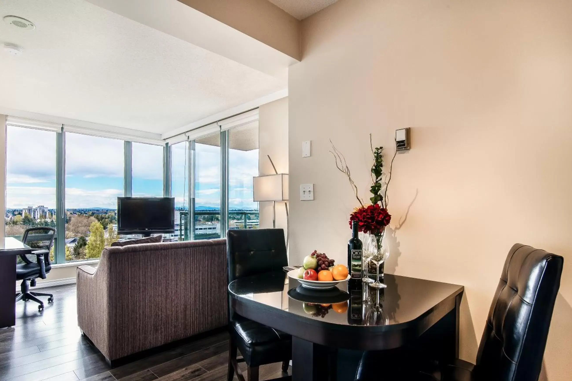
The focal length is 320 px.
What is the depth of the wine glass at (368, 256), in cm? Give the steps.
Endpoints: (368, 233), (369, 278)
Actual size ≈ 23.0 cm
Size in pixels = √((369 - 368)² + (278 - 233)²) = 45 px
Depth = focal length · actual size / size in pixels = 320 · 23.0 / 45 = 163.6 cm
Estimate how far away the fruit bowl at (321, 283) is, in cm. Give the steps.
Endpoints: (286, 272), (345, 281)
Actual size ≈ 26.4 cm
Size in pixels = √((345 - 286)² + (281 - 272)²) = 60 px
Depth = focal length · actual size / size in pixels = 320 · 26.4 / 60 = 140.8 cm
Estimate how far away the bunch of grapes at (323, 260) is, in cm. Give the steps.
Endpoints: (311, 253), (334, 265)
Actual size ≈ 12.3 cm
Size in pixels = √((334 - 311)² + (265 - 253)²) = 26 px
Depth = focal length · actual size / size in pixels = 320 · 12.3 / 26 = 151.4 cm
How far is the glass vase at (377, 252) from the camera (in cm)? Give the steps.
Endpoints: (377, 232), (378, 279)
Actual size ≈ 24.6 cm
Size in pixels = √((378 - 377)² + (279 - 232)²) = 47 px
Depth = focal length · actual size / size in pixels = 320 · 24.6 / 47 = 167.5 cm
